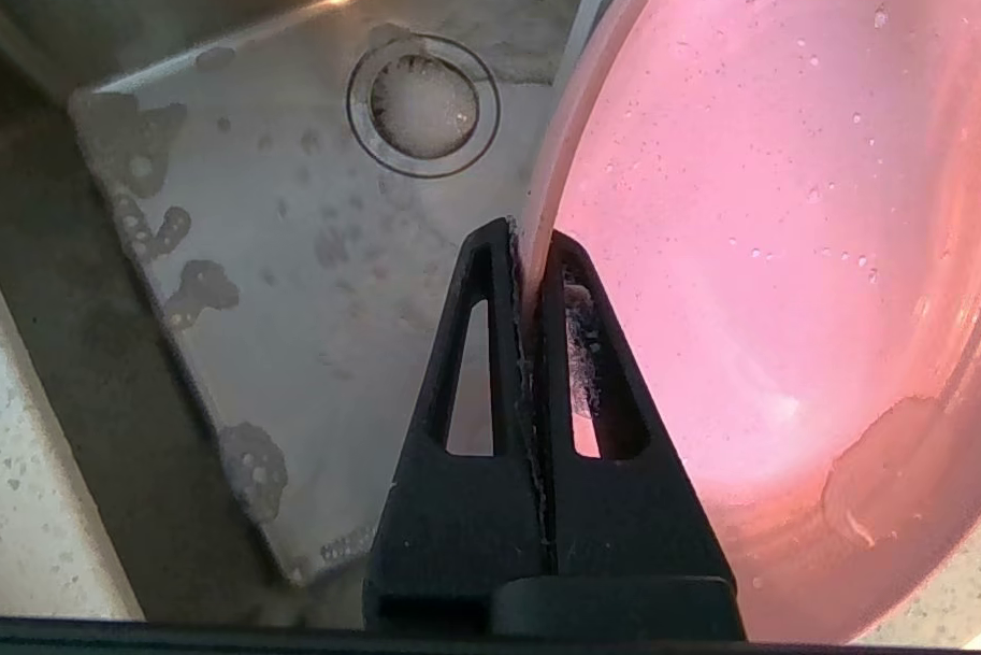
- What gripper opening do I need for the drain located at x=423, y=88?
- 11.7 cm.
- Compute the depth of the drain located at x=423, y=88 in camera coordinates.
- 54.3 cm.
